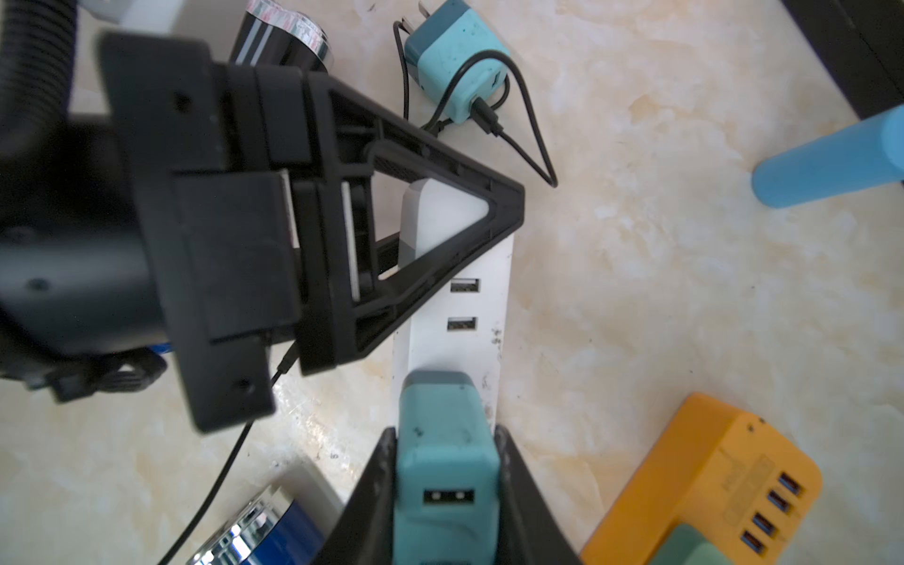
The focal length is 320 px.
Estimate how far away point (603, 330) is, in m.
0.185
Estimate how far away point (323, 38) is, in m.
0.172
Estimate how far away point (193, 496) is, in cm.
17.5
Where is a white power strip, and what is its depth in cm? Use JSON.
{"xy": [450, 338], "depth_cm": 12.0}
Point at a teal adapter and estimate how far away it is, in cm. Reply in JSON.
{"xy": [447, 457], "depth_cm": 7.4}
